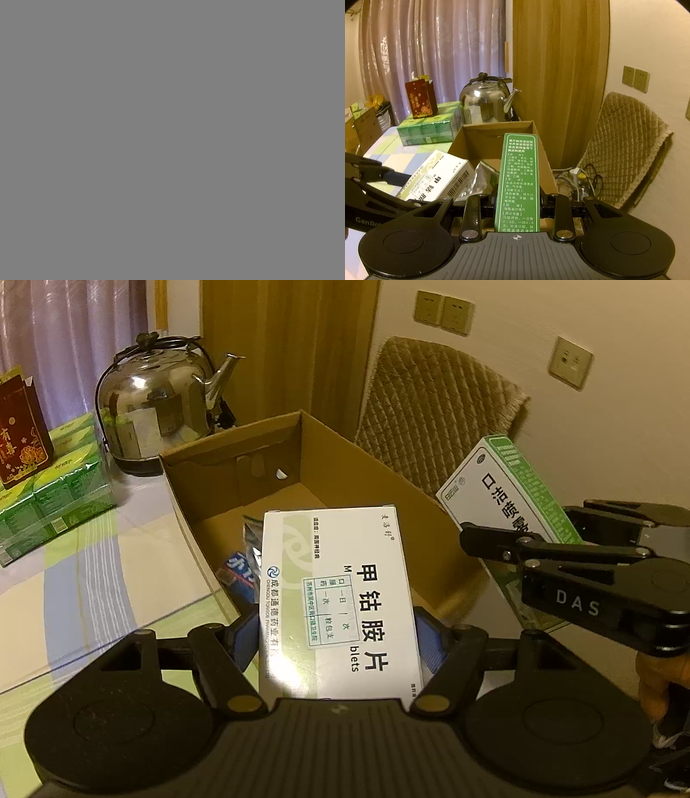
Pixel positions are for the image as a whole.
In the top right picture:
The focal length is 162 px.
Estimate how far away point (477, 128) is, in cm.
45.5
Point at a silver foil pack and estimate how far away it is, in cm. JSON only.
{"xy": [483, 175], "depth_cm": 34.8}
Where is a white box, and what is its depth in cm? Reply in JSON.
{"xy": [440, 178], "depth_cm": 16.7}
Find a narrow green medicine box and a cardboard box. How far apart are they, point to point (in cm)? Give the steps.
Narrow green medicine box: pixel (518, 181), depth ~ 10.5 cm
Cardboard box: pixel (500, 129), depth ~ 46.1 cm
Offset across the image ~ 9.1 cm
Depth offset = 46.1 - 10.5 = 35.6 cm
Total distance = sqrt(offset across the image**2 + depth offset**2) = sqrt(9.1**2 + 35.6**2) = 36.7 cm
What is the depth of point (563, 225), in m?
0.063
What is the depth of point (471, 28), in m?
1.129
